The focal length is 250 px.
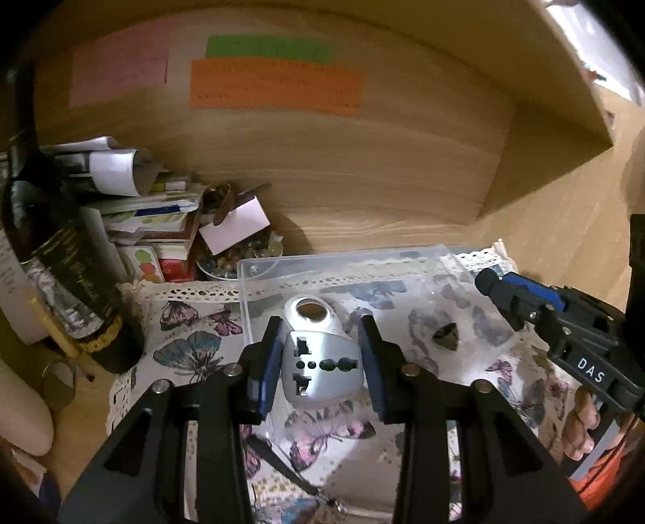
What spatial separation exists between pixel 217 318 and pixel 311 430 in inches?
5.84

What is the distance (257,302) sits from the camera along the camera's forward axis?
26.8 centimetres

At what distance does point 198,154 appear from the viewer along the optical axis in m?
0.248

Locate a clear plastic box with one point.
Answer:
(343, 258)

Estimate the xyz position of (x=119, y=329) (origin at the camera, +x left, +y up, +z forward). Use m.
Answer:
(0.185, -0.063, 0.163)

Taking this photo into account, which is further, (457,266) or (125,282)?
(457,266)

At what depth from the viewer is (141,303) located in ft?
0.688

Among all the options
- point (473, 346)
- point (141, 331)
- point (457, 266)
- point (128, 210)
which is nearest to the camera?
point (128, 210)

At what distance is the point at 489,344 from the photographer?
26.9cm

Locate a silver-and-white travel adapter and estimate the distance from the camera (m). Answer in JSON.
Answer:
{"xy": [321, 369], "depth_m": 0.107}

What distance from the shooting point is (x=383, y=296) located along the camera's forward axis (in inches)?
12.51

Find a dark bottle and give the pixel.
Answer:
(69,258)

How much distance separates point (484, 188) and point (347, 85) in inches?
13.37

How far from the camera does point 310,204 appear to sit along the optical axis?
0.339 m

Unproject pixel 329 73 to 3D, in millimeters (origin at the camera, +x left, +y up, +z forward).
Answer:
(-8, 217, 226)

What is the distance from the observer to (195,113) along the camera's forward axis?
21.5 centimetres

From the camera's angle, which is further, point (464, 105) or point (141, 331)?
point (464, 105)

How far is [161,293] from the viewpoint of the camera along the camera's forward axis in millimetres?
218

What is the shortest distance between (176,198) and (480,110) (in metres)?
0.445

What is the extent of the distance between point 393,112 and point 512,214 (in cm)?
29.5
